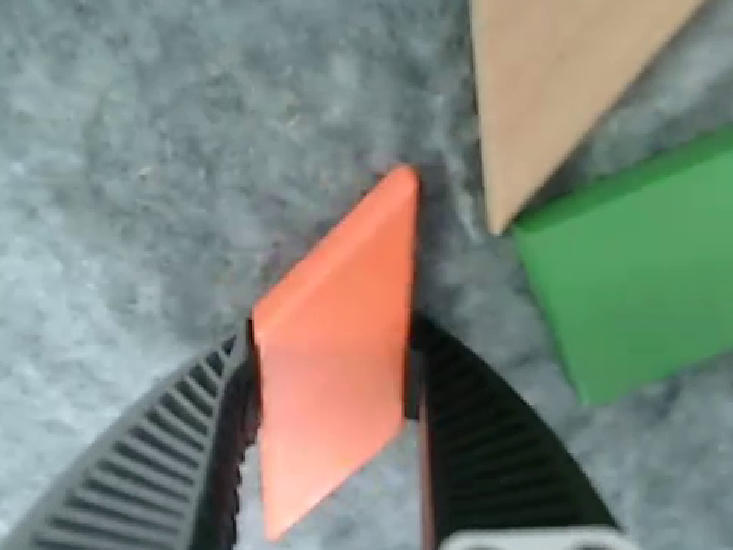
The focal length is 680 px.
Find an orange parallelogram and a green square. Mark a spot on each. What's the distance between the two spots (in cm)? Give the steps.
Orange parallelogram: at (337, 336), depth ≈ 10.7 cm
Green square: at (655, 260), depth ≈ 10.4 cm
Offset across the image ≈ 4.9 cm
Depth offset = 10.7 - 10.4 = 0.3 cm
Total distance = √(offset across the image² + depth offset²) = √(4.9² + 0.3²) = 4.9 cm
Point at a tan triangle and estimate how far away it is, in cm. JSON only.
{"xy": [564, 41], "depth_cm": 9.0}
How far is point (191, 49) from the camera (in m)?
0.095
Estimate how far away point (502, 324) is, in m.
0.120
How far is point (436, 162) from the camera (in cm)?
10.6
